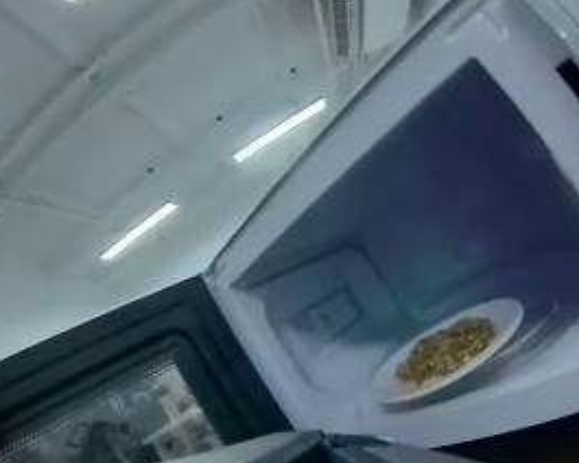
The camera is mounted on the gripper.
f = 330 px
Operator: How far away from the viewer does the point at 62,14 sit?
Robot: 199.8cm
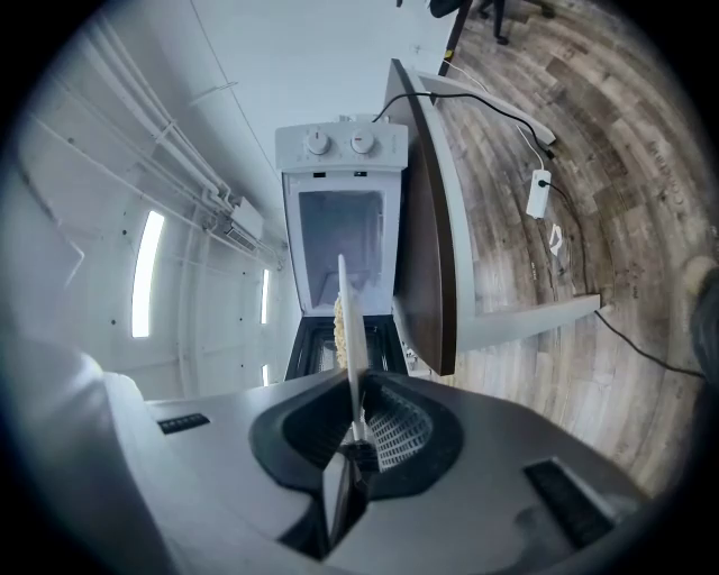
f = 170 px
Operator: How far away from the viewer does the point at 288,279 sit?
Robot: 460.7cm
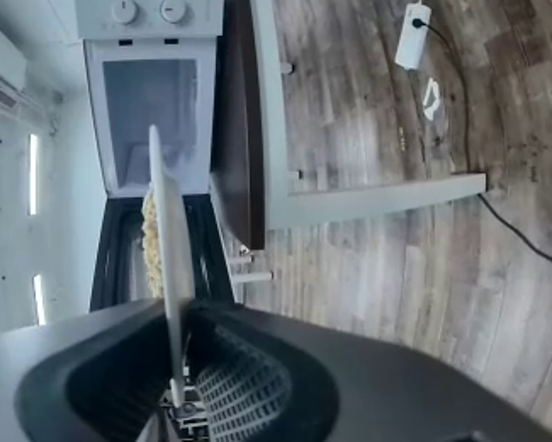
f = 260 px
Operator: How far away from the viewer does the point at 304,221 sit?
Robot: 45.0cm
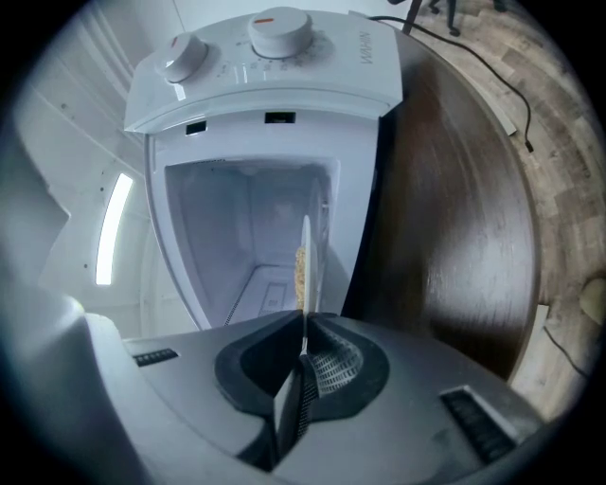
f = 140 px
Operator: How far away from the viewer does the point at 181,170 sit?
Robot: 12.4cm
